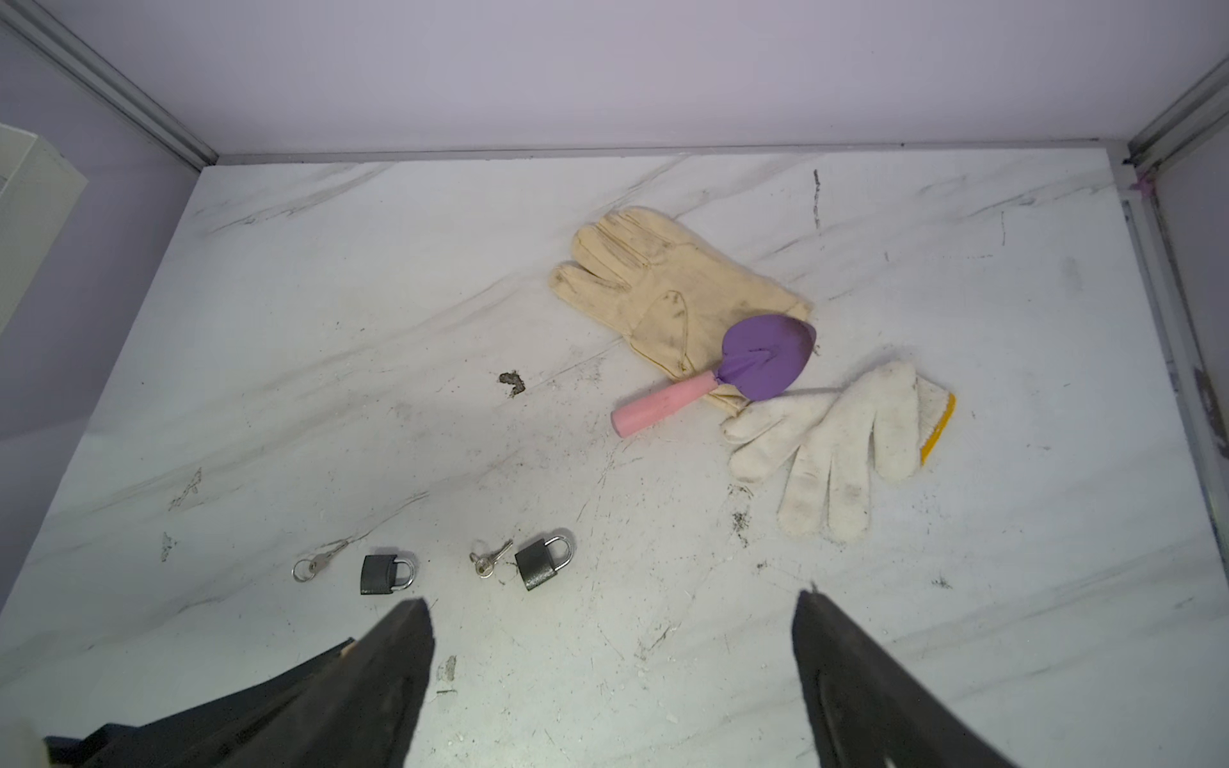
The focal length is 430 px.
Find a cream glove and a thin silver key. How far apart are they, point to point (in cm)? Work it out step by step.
Cream glove: at (650, 281), depth ≈ 45.4 cm
Thin silver key: at (484, 564), depth ≈ 39.5 cm
Gap across the image ≈ 29.9 cm
Depth gap = 45.4 - 39.5 = 5.9 cm
Total distance = √(gap across the image² + depth gap²) = √(29.9² + 5.9²) = 30.5 cm
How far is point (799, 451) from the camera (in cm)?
37.8
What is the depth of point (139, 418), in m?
0.505
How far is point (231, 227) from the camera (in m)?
0.578
